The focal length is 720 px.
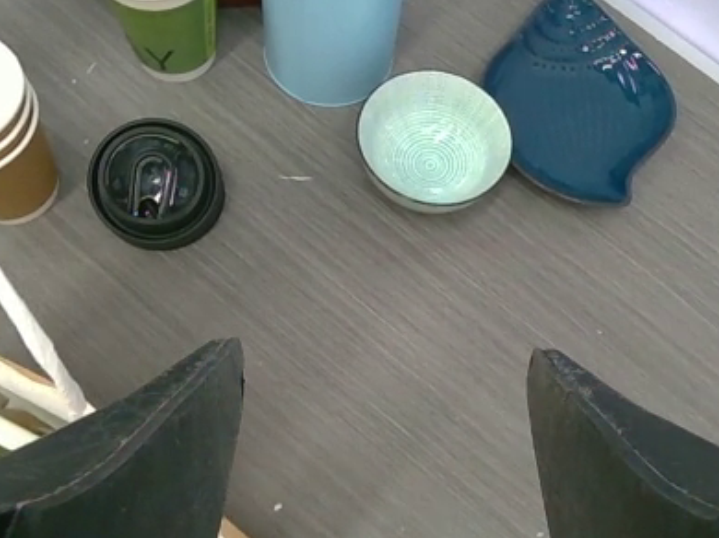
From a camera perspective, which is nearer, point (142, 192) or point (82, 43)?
point (142, 192)

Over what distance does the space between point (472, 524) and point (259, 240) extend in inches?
9.78

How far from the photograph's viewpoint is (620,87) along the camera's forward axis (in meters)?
0.58

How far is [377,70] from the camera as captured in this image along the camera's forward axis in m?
0.56

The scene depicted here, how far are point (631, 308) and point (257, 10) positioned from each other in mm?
390

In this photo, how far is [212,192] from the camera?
1.678 feet

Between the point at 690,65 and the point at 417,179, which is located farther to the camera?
the point at 690,65

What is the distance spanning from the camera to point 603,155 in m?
0.56

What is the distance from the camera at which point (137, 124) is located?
0.51 m

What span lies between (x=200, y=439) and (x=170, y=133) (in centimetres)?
41.4

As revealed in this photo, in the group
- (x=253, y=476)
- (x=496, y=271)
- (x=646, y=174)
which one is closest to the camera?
(x=253, y=476)

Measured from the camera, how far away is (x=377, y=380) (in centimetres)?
50.0

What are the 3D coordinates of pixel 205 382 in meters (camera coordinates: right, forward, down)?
(-0.026, 0.122, 0.019)

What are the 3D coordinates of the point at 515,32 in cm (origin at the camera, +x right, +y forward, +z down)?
(12.7, 58.4, -19.3)

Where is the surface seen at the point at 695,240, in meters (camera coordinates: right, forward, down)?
(0.268, 0.560, -0.023)

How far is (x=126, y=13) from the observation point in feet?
1.64

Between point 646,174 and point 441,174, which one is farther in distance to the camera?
point 646,174

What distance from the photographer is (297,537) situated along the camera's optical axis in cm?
45.8

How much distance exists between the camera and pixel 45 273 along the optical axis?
0.51 meters

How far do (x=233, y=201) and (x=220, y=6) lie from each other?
178 millimetres

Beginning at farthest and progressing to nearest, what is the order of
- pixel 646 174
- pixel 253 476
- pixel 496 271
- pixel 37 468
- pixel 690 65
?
pixel 690 65 > pixel 646 174 > pixel 496 271 > pixel 253 476 > pixel 37 468

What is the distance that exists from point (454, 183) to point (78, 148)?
0.28 metres

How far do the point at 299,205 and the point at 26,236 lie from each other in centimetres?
19.4
